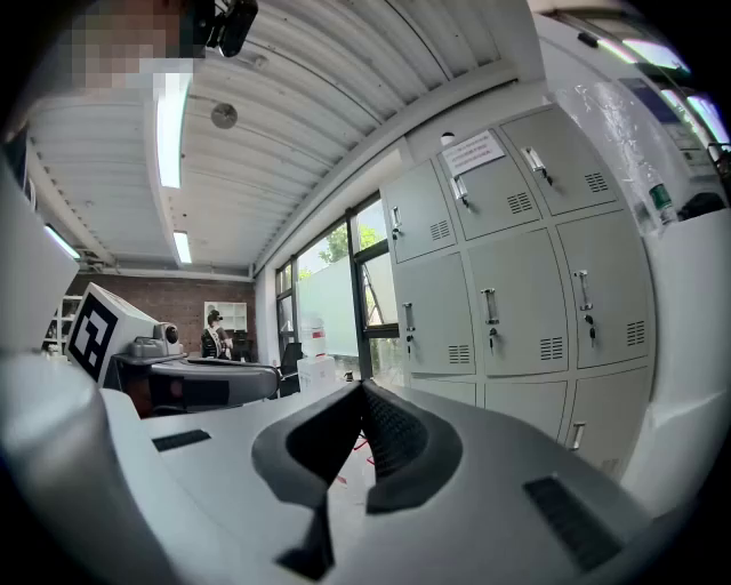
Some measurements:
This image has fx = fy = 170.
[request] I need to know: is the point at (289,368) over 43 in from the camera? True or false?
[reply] true
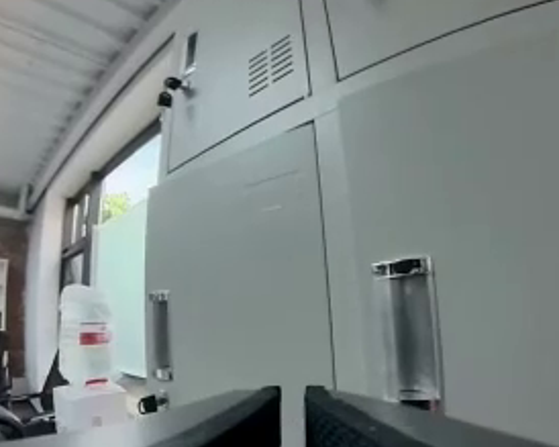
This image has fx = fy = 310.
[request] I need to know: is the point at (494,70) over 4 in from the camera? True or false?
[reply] true
